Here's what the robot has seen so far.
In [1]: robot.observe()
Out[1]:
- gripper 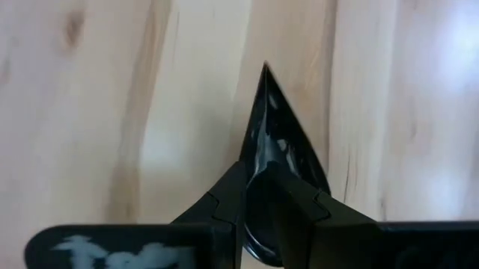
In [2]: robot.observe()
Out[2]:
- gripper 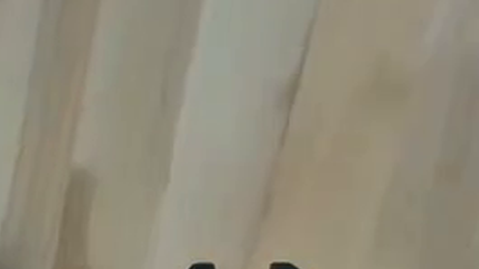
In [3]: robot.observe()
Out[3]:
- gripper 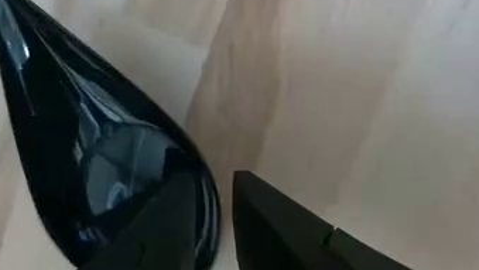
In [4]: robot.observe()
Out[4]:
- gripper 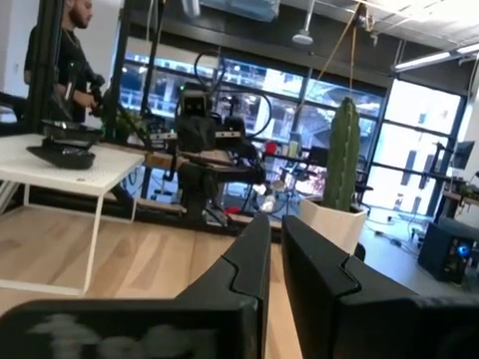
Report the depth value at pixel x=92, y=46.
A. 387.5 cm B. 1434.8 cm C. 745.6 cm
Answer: A
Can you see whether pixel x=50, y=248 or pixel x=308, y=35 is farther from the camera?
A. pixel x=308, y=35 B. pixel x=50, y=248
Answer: A
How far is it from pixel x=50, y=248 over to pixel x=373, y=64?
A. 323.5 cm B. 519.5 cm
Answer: B
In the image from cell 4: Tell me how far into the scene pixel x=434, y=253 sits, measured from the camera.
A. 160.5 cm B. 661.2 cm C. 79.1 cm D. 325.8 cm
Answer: D
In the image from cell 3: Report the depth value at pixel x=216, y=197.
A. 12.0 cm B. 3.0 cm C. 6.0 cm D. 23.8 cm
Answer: A
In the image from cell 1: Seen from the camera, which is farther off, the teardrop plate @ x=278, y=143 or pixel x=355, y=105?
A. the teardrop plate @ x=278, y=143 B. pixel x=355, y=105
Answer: B
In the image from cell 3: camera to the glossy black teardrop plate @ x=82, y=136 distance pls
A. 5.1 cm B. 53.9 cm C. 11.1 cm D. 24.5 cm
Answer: C
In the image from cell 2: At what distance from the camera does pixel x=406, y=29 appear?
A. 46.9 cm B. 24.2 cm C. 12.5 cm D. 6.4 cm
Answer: B
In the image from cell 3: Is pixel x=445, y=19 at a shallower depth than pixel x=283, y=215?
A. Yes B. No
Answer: B
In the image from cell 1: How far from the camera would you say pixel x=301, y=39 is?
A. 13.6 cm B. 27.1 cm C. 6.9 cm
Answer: A
